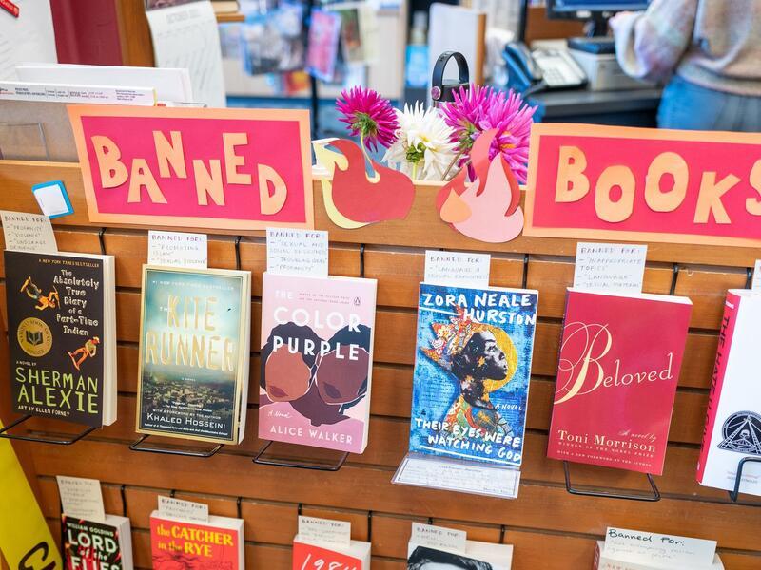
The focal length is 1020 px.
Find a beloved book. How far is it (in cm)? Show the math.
Position in the image: (617, 379)
Edge pixels: (600, 465), (634, 295)
Size in the image = sqrt((634 - 600)^2 + (465 - 295)^2) = 173 px
Physical size: about 19.9 cm
Distance = focal length * physical size / size in the image = 1020 * 19.9 / 173 = 117.3 cm
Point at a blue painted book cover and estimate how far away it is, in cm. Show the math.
Position in the image: (473, 372)
Edge pixels: (465, 458), (478, 289)
Size in the image = sqrt((478 - 465)^2 + (458 - 289)^2) = 169 px
Physical size: about 19.9 cm
Distance = focal length * physical size / size in the image = 1020 * 19.9 / 169 = 120.1 cm
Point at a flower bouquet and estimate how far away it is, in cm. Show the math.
Position in the image: (440, 130)
Edge pixels: (341, 121), (528, 134)
Size in the image = sqrt((528 - 341)^2 + (134 - 121)^2) = 187 px
Physical size: about 21.5 cm
Distance = focal length * physical size / size in the image = 1020 * 21.5 / 187 = 117.3 cm
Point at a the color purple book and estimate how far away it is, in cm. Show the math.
Position in the image: (316, 360)
Edge pixels: (316, 446), (318, 278)
Size in the image = sqrt((318 - 316)^2 + (446 - 278)^2) = 168 px
Physical size: about 20.1 cm
Distance = focal length * physical size / size in the image = 1020 * 20.1 / 168 = 122.0 cm
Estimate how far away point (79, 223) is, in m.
1.264
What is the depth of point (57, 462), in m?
1.408
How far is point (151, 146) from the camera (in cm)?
120.0
